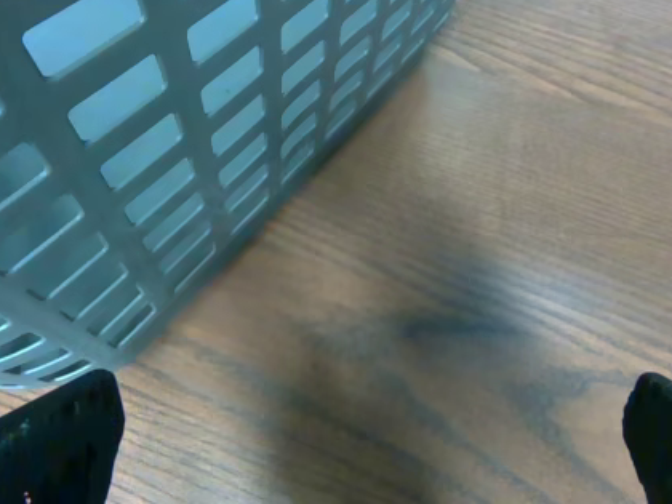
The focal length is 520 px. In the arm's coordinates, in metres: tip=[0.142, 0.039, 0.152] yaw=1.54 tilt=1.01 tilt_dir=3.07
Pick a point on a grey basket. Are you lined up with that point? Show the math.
Grey basket: at (66, 247)
Going straight down, the gripper lands at: (341, 478)
Gap right in the picture ≈ -0.082 m
Gap up in the picture ≈ 0.045 m
Picture right, in the arm's axes = (cos(yaw), sin(yaw)) = (cos(1.54), sin(1.54)) = (0.031, 1.000)
Picture up, in the arm's axes = (-sin(yaw), cos(yaw)) = (-1.000, 0.031)
Move = gap right × picture right + gap up × picture up = -0.082 × (0.031, 1.000) + 0.045 × (-1.000, 0.031) = (-0.048, -0.081) m
Target = tip + move = (0.142, 0.039) + (-0.048, -0.081) = (0.094, -0.042) m
Length of the move = √((-0.048)² + (-0.081)²) = 0.094 m
Lined up (within 0.02 m)? 0.094 ≥ 0.02, so no
